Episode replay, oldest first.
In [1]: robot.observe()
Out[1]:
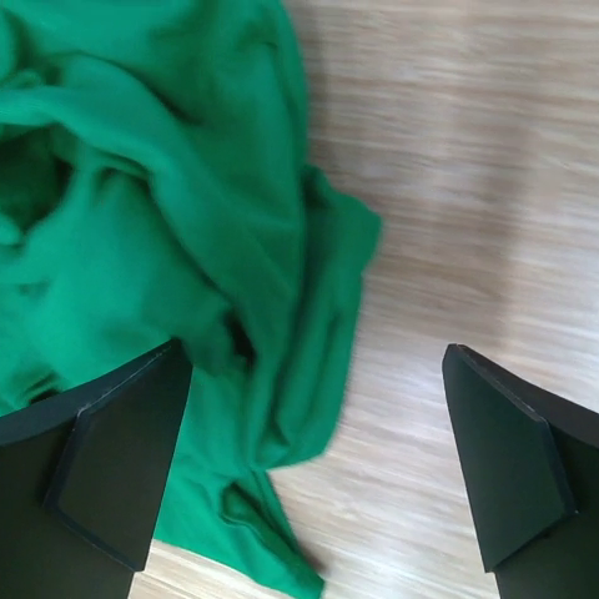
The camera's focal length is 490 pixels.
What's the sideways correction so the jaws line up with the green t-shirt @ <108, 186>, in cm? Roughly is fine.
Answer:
left by 7
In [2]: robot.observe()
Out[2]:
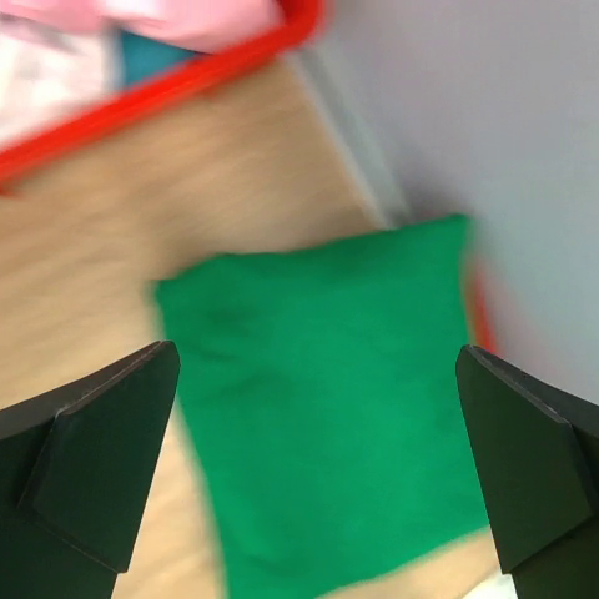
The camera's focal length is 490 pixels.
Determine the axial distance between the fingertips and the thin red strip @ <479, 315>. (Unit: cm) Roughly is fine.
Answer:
15
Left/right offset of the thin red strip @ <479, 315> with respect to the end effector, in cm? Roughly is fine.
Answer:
right by 12
